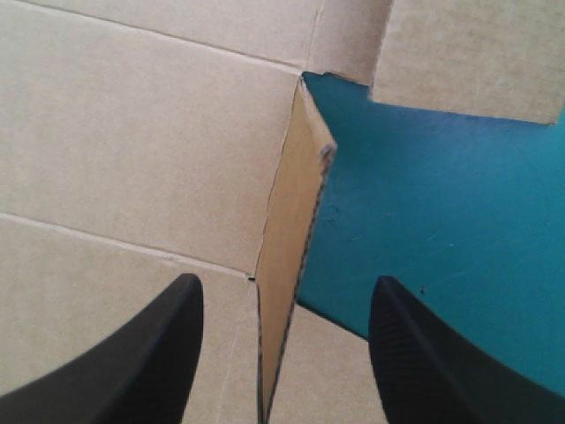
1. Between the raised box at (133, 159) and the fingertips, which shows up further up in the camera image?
The raised box at (133, 159).
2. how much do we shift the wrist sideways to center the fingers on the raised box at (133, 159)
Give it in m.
Left: 0.069 metres.
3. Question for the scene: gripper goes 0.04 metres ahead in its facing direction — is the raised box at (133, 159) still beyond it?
Yes.
